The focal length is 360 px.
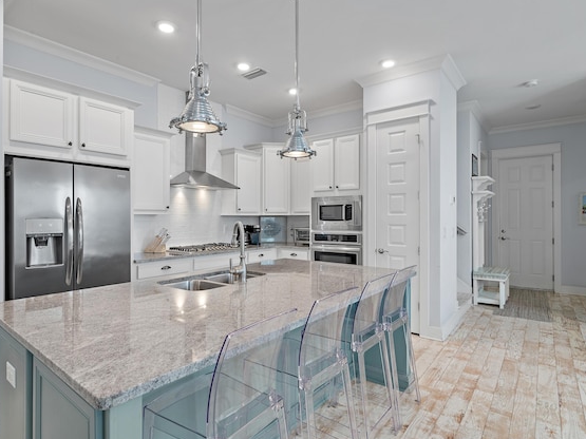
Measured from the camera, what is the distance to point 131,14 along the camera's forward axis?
2.83 metres

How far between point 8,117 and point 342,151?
134 inches

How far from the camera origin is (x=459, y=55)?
12.1ft

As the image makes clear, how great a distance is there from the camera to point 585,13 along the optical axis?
295cm

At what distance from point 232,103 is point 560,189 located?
553 centimetres

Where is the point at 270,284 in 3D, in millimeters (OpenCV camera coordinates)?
(-140, 402, 2240)

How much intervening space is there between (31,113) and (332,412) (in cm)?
310

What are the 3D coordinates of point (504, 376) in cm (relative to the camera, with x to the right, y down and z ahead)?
(172, 128, 302)

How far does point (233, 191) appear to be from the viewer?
16.5 feet

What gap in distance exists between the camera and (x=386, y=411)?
7.74ft

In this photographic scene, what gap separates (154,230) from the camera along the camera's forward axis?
427 cm

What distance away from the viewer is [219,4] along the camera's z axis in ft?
8.97

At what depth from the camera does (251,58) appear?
12.1 feet

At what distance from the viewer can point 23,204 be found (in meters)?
2.61

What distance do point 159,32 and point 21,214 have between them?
6.14 feet

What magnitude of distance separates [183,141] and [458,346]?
3.90 m

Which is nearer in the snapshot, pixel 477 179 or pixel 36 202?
pixel 36 202

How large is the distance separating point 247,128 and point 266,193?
3.74 ft

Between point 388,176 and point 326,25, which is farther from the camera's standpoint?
point 388,176

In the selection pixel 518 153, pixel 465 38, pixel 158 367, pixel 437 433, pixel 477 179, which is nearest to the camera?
pixel 158 367

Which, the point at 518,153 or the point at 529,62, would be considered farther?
the point at 518,153

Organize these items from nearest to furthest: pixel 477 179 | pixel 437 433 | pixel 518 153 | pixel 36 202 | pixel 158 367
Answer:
pixel 158 367
pixel 437 433
pixel 36 202
pixel 477 179
pixel 518 153

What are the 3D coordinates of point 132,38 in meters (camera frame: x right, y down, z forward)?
(-1.45, -1.63, 3.21)
